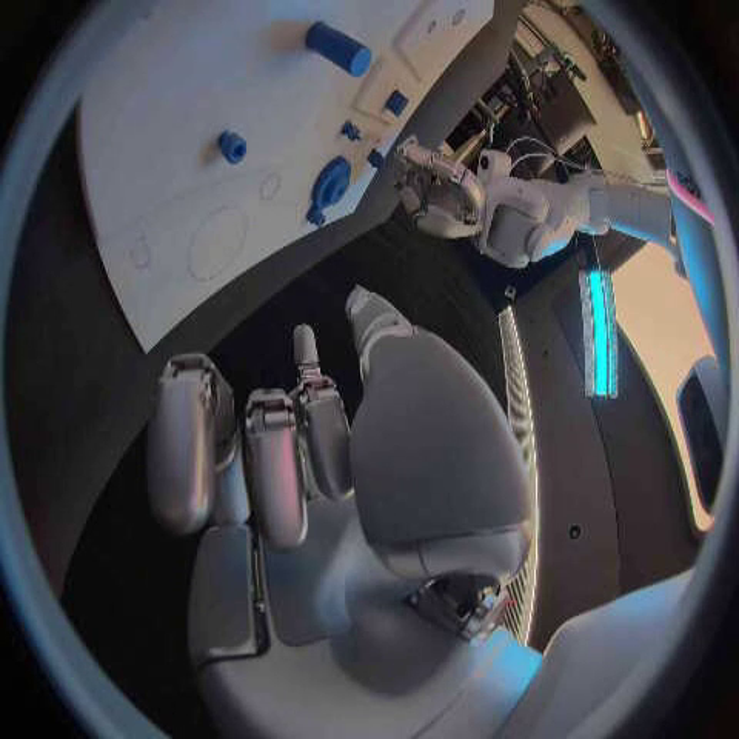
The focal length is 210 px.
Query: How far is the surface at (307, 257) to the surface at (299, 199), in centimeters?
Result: About 17.0 centimeters
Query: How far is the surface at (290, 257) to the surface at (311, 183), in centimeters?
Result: About 12.6 centimeters
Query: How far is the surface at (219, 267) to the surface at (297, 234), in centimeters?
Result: About 12.9 centimeters
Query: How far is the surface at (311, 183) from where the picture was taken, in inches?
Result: About 7.8 inches
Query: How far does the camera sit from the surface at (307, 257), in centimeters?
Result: About 36.8 centimeters
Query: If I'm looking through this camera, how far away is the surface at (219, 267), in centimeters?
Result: About 16.2 centimeters
